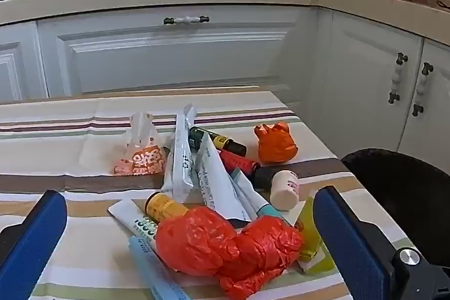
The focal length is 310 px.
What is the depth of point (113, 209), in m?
0.255
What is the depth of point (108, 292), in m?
0.179
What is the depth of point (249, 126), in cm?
40.1
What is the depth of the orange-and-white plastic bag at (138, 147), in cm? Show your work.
Real size ≈ 6.6 cm
Endpoints: (138, 174), (140, 112)
Size in the image = √((140 - 138)² + (174 - 112)²) = 62 px
Distance = focal length · real size / size in the image = 310 · 6.6 / 62 = 33.0 cm
